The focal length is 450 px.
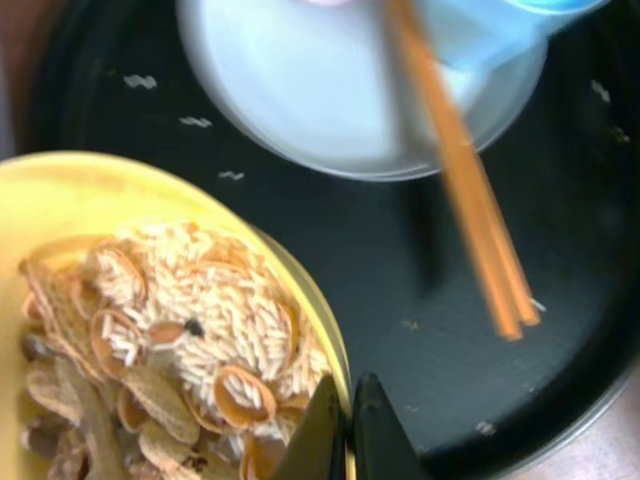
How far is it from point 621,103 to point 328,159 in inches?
7.09

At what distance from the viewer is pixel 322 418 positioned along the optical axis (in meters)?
0.072

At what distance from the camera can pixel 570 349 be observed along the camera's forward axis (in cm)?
24.7

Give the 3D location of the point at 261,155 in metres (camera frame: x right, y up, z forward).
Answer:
(-0.032, 0.047, 0.252)

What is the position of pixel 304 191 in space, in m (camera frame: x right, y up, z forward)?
(-0.008, 0.027, 0.251)

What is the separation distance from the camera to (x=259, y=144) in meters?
0.252

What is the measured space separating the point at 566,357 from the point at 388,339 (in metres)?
0.105

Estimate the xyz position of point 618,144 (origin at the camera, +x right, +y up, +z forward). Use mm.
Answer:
(179, 57, 252)

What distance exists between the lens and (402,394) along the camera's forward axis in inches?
9.66

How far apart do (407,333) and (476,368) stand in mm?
44

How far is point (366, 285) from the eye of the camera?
248mm

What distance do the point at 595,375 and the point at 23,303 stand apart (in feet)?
0.881

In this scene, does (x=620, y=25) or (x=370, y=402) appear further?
(x=620, y=25)

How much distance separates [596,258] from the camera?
0.249 meters

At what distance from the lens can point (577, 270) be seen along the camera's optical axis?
24.9 cm

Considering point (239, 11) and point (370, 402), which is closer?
point (370, 402)

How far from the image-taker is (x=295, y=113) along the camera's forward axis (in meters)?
0.251

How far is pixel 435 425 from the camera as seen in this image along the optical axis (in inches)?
9.63

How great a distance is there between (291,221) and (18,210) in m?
0.144

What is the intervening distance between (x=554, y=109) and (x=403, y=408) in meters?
0.195

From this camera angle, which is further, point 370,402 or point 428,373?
point 428,373
